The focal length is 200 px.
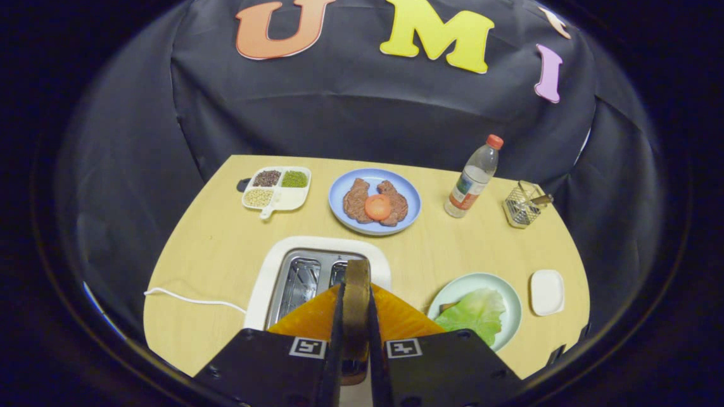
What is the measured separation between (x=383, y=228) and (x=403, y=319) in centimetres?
31.6

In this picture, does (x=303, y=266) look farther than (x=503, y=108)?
No

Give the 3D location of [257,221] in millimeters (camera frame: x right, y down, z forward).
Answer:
(-219, 44, 389)

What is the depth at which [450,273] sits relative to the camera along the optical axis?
345mm

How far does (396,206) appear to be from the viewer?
0.440m

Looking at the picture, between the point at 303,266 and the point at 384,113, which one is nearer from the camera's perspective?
the point at 303,266

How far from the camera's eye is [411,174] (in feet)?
1.863

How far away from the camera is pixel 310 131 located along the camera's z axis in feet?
1.989

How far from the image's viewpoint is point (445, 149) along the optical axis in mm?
658

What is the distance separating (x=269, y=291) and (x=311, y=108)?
58.8 centimetres

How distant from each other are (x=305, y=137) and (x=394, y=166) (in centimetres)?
30.9

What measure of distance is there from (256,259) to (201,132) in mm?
601

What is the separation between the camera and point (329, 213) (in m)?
0.429

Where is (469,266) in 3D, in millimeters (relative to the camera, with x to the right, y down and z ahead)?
(220, 150, 357)

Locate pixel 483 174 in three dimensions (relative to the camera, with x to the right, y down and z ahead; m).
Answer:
(0.243, -0.065, 0.351)

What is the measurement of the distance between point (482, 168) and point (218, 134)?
2.646 ft

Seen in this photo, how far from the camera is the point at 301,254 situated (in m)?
0.180

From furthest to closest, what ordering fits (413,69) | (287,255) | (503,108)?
(503,108)
(413,69)
(287,255)

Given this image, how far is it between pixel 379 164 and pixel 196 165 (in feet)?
2.396

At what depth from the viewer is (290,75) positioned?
0.453 m

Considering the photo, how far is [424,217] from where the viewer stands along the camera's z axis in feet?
1.486

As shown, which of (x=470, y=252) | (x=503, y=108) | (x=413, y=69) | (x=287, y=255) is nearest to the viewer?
(x=287, y=255)

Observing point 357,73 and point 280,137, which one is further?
point 280,137
